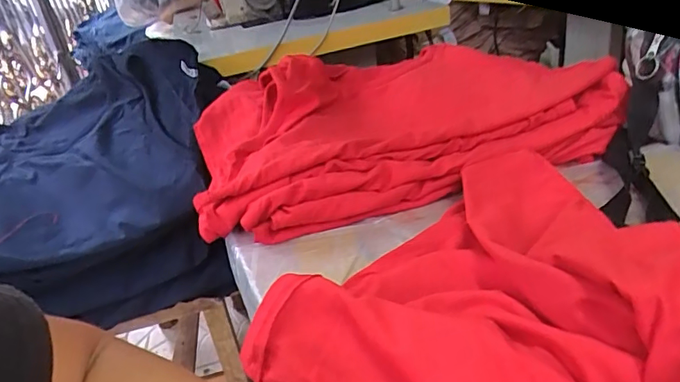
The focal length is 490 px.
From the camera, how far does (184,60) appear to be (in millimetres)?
774

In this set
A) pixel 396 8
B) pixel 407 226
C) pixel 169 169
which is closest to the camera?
pixel 407 226

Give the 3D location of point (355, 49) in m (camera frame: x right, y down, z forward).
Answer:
(0.029, -0.264, 0.914)

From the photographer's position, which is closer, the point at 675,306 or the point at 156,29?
the point at 675,306

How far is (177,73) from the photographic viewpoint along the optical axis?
2.559 ft

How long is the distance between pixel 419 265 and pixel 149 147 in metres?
0.442

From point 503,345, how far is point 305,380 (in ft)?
0.425

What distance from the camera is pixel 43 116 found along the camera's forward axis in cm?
81.2

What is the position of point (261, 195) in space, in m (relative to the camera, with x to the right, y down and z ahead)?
(-0.082, 0.005, 0.515)

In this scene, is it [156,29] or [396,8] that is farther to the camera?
[156,29]

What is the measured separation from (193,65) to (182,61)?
18 mm

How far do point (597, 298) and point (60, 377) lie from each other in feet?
0.925

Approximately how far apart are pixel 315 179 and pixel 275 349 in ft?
0.691

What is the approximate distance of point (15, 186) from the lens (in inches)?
28.98

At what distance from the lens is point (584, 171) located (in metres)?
0.542

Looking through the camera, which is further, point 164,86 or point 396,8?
point 396,8

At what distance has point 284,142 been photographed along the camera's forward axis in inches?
23.99

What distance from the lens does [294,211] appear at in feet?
1.652

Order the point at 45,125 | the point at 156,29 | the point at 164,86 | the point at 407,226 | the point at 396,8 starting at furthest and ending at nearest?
1. the point at 156,29
2. the point at 396,8
3. the point at 45,125
4. the point at 164,86
5. the point at 407,226

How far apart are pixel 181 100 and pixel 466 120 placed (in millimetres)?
405

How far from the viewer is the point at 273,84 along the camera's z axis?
69.9 centimetres

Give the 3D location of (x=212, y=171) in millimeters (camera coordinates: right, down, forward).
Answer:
(-161, -25, 623)

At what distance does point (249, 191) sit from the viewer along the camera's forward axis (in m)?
0.525
